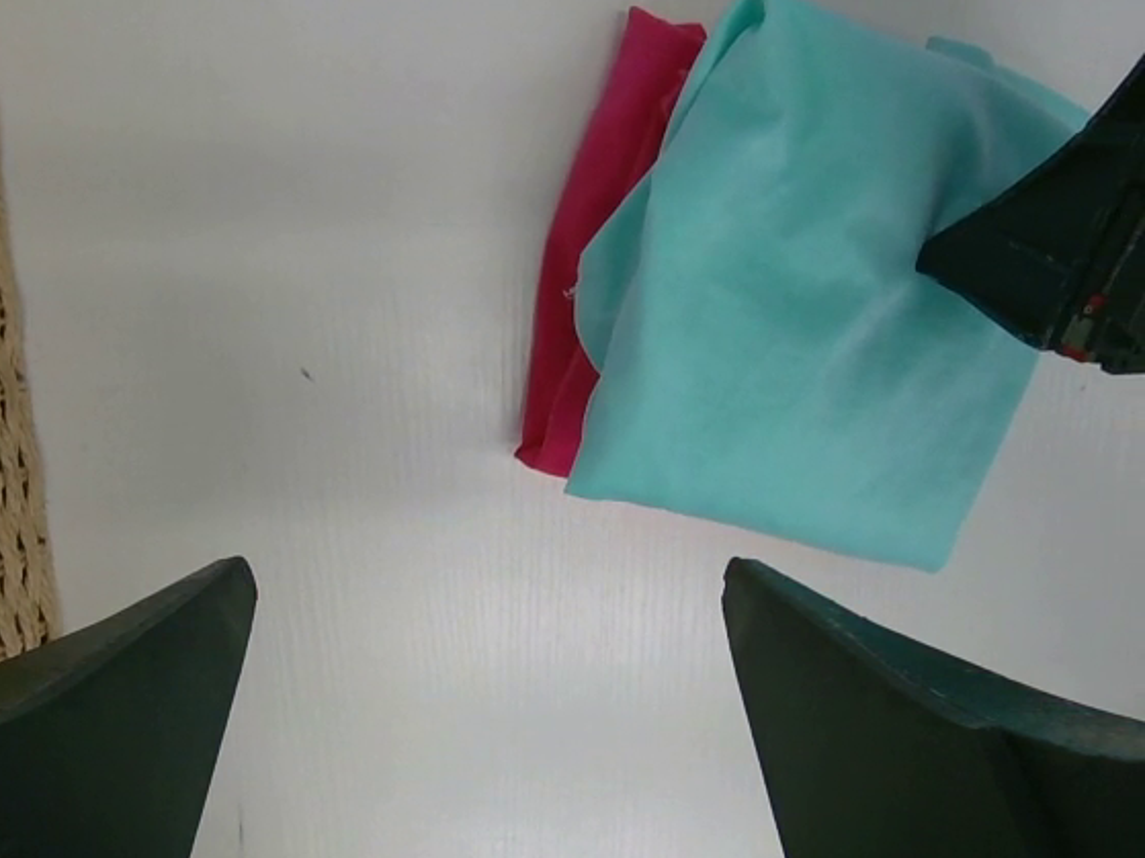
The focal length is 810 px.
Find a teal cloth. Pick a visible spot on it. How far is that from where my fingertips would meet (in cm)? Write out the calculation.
Where the fingertips would meet: pixel (486, 574), depth ~ 14.9 cm
Teal cloth: pixel (801, 388), depth ~ 29.1 cm
Forward = object depth - fingertip depth = 29.1 - 14.9 = 14.2 cm
Right of the fingertips ~ 11.3 cm
Down from the fingertips ~ -5.1 cm
Distance = sqrt(forward**2 + right**2 + down**2) = sqrt(14.2**2 + 11.3**2 + (-5.1)**2) = 18.9 cm
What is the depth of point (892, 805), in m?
0.09
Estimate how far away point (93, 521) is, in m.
0.36
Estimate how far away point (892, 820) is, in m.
0.09
